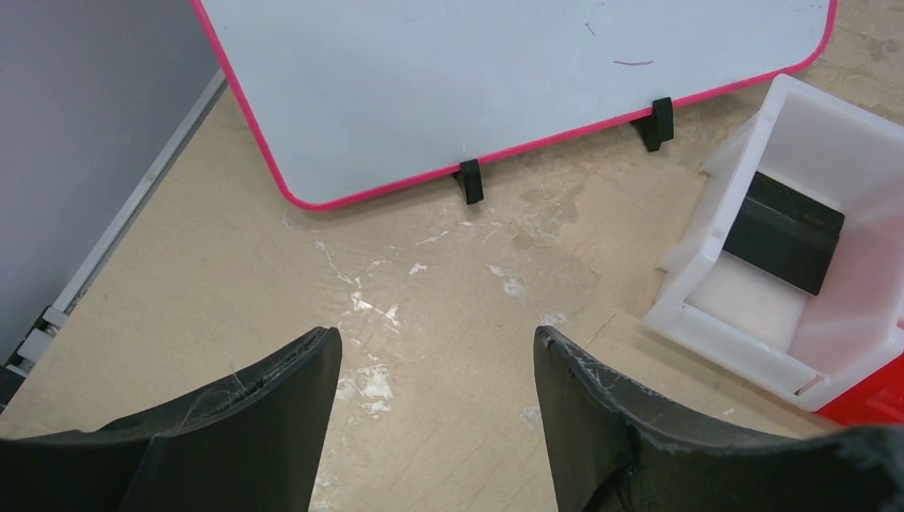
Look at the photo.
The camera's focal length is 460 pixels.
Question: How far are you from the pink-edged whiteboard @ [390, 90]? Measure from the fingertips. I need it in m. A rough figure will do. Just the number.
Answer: 0.21

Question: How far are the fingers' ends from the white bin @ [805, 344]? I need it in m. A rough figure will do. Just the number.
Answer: 0.30

